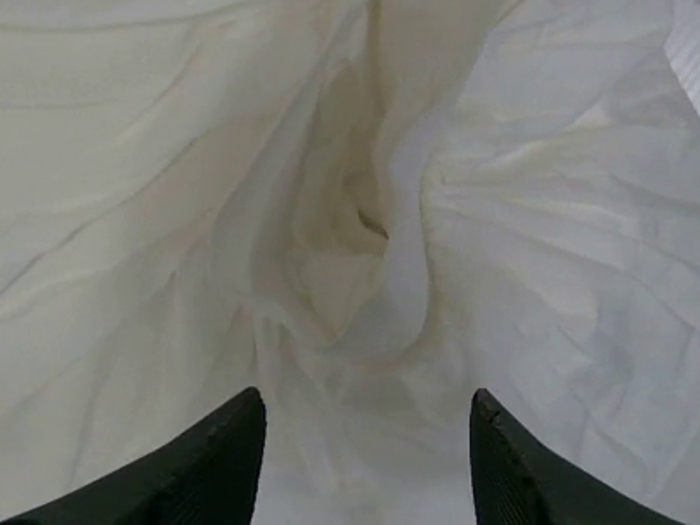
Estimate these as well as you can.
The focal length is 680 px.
Determine the axial distance between the fingertips and the white crinkled clothing seen at [364, 162].
Answer: I'd say 11.1 centimetres.
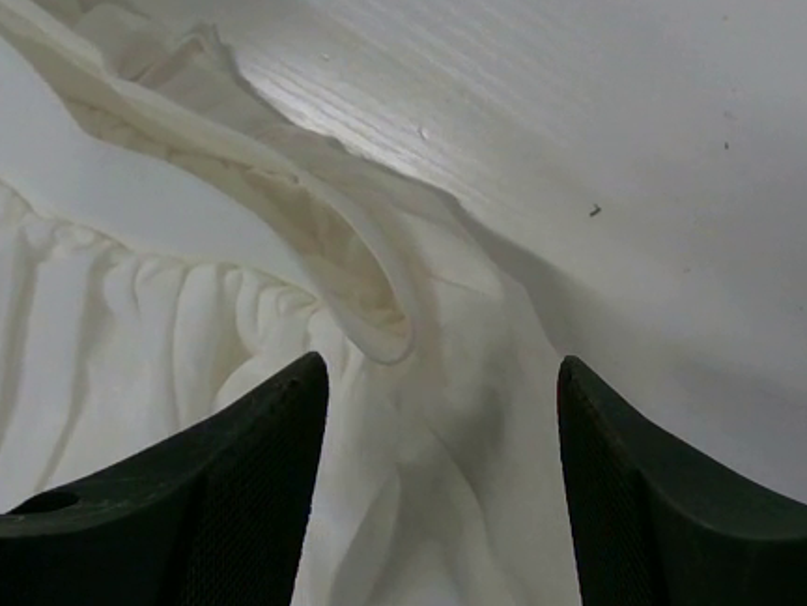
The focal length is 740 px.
Determine the axial distance between the fingertips and the white crinkled clothing seen at [101, 240].
Answer: I'd say 4.8 centimetres.
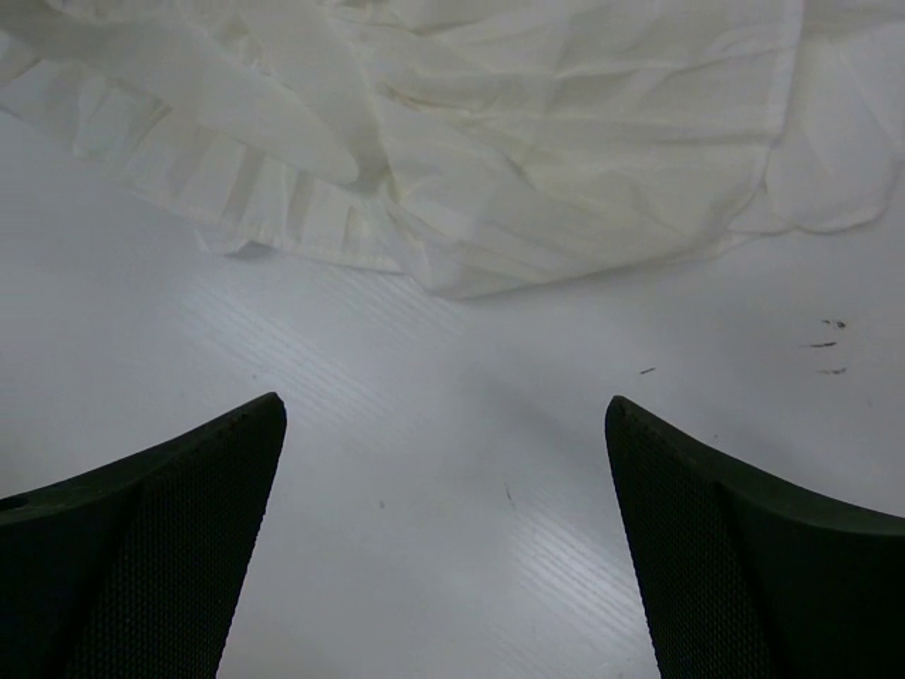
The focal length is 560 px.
Determine the axial distance between the fingertips and the white crinkled clothing seen at [475, 147].
Answer: I'd say 13.1 centimetres.
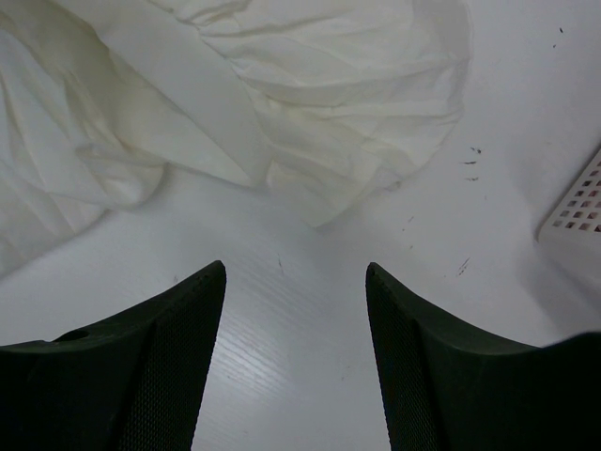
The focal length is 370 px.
Determine the axial distance between the fingertips and the white crinkled clothing seen at [326, 99].
Answer: I'd say 9.5 centimetres.
